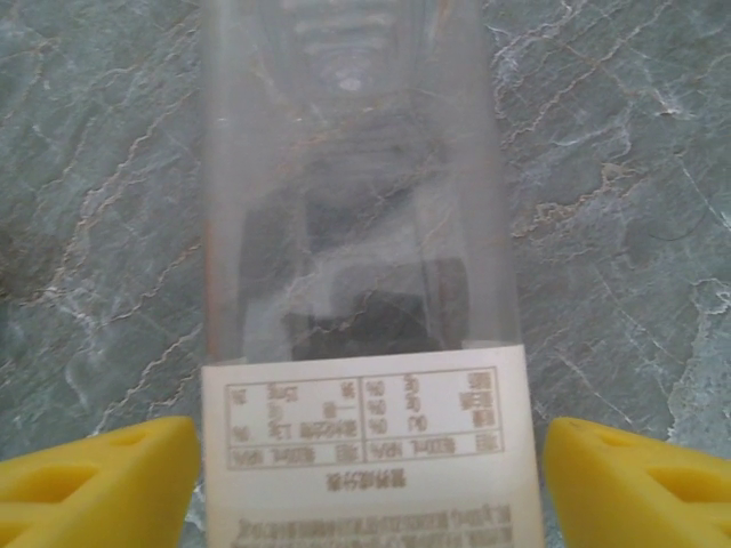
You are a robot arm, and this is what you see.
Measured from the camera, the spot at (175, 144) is 13.5 centimeters away.
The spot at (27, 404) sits 12.5 centimeters from the camera.
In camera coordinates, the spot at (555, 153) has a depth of 13.3 centimeters.
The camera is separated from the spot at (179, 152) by 13.5 centimeters.
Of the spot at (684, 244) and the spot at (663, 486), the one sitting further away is the spot at (684, 244).
